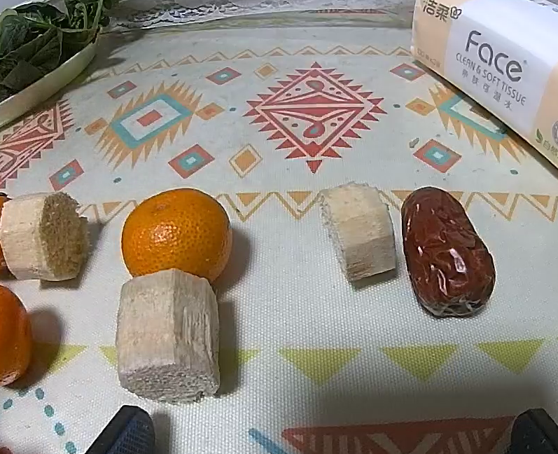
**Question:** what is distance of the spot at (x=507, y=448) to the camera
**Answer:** 9.6 cm

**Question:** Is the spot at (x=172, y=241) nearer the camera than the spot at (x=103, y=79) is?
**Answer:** Yes

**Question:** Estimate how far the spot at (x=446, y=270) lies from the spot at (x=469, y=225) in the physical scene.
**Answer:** 2.1 cm

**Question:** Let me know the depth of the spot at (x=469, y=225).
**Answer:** 12.5 cm

